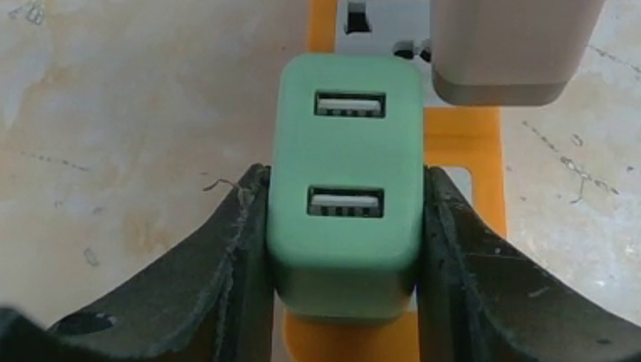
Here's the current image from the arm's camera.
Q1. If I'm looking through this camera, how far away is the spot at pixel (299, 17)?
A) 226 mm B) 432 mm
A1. A

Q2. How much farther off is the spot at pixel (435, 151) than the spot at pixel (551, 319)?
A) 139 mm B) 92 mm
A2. B

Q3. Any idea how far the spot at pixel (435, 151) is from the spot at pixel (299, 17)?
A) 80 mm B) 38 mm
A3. A

